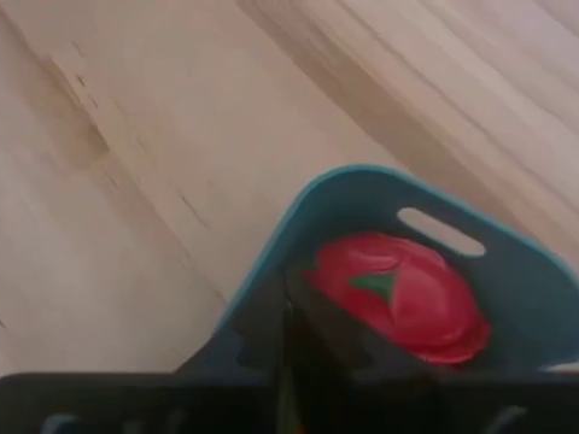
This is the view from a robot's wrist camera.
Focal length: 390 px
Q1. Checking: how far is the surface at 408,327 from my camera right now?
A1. around 14.1 cm

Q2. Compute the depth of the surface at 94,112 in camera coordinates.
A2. around 20.2 cm

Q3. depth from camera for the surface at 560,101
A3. around 23.3 cm

